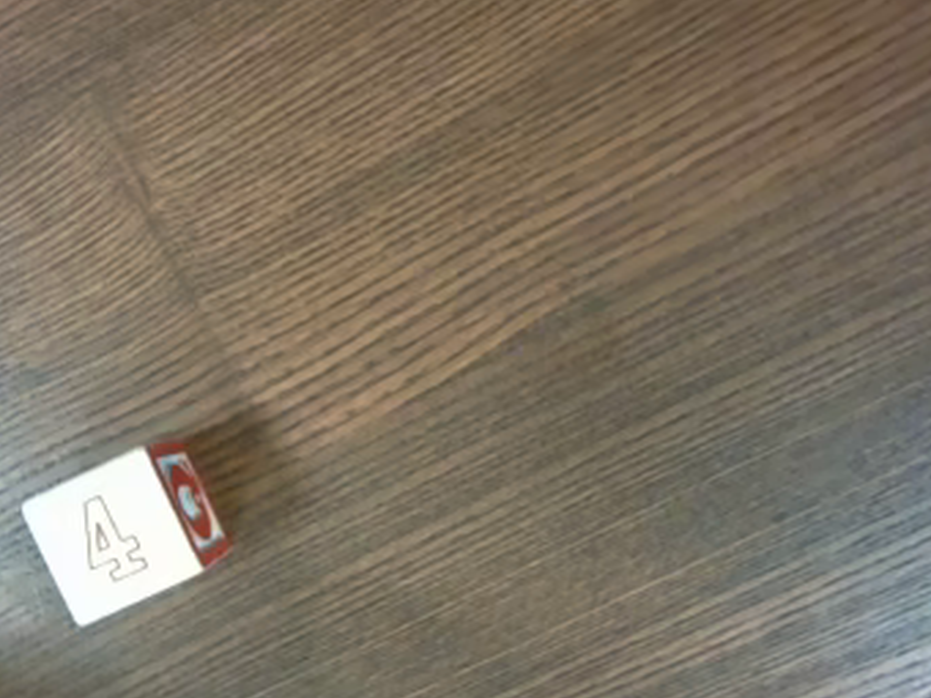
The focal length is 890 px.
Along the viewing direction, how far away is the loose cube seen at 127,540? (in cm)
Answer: Roughly 18.5 cm.
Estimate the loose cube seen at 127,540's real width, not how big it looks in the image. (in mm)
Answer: Roughly 37 mm.
